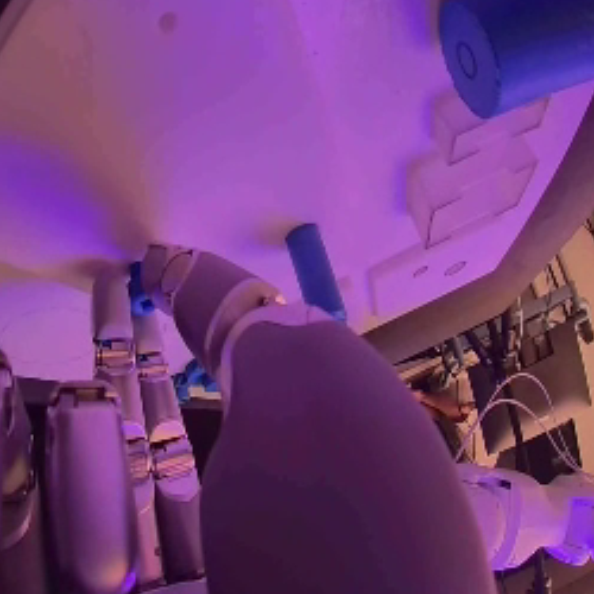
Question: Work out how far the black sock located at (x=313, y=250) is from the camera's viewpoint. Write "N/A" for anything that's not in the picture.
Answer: N/A

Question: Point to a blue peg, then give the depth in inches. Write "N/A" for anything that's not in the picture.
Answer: (x=314, y=272), 5.4 inches

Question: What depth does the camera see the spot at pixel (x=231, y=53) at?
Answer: 3.3 inches

